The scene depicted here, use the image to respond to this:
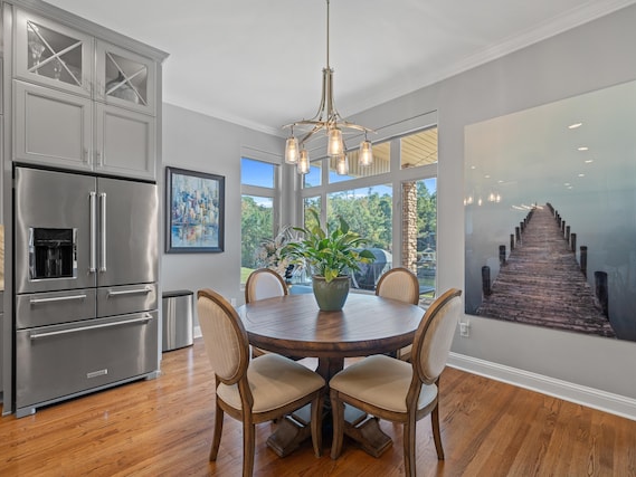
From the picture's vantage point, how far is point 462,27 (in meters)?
2.59

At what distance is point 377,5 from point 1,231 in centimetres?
352

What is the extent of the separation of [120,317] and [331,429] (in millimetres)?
1911

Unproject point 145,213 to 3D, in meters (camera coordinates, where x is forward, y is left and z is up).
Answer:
(2.88, 1.46, 0.21)

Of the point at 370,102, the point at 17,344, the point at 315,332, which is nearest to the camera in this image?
the point at 315,332

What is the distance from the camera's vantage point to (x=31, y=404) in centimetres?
239

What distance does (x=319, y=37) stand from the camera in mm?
2756

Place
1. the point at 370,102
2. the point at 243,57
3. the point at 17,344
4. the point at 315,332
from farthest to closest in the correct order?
the point at 370,102, the point at 243,57, the point at 17,344, the point at 315,332

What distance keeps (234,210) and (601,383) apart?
4136 millimetres

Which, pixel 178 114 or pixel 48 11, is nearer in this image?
pixel 48 11

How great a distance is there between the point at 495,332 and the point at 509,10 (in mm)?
2569

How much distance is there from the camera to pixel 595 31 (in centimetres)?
236

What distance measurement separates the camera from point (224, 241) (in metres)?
4.41

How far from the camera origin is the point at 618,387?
7.40 ft

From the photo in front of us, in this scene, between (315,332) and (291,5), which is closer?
(315,332)

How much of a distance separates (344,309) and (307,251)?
47cm

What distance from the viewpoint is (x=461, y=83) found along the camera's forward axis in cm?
312

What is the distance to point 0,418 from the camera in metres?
2.35

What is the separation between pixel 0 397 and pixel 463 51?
4.68m

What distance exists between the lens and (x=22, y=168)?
92.2 inches

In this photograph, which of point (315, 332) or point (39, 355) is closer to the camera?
point (315, 332)

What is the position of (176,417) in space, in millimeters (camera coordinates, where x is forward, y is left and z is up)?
(2324, 978, -1238)

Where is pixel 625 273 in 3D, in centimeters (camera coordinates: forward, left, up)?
(221, -213, -24)
